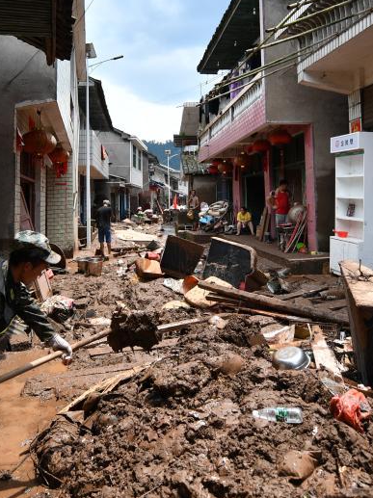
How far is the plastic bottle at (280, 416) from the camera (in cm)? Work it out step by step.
Edges: (252, 413), (303, 416)
Physical size ≈ 36.9 cm
Apparent size = sqrt((303 - 252)^2 + (416 - 413)^2) = 51 px
Focal length ≈ 420 px
Distance = focal length * physical size / apparent size = 420 * 36.9 / 51 = 303.9 cm
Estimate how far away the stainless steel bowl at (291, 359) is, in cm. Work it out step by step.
Edges: (272, 357), (310, 359)
Physical size ≈ 37.1 cm
Apparent size = sqrt((310 - 272)^2 + (359 - 357)^2) = 38 px
Distance = focal length * physical size / apparent size = 420 * 37.1 / 38 = 410.1 cm
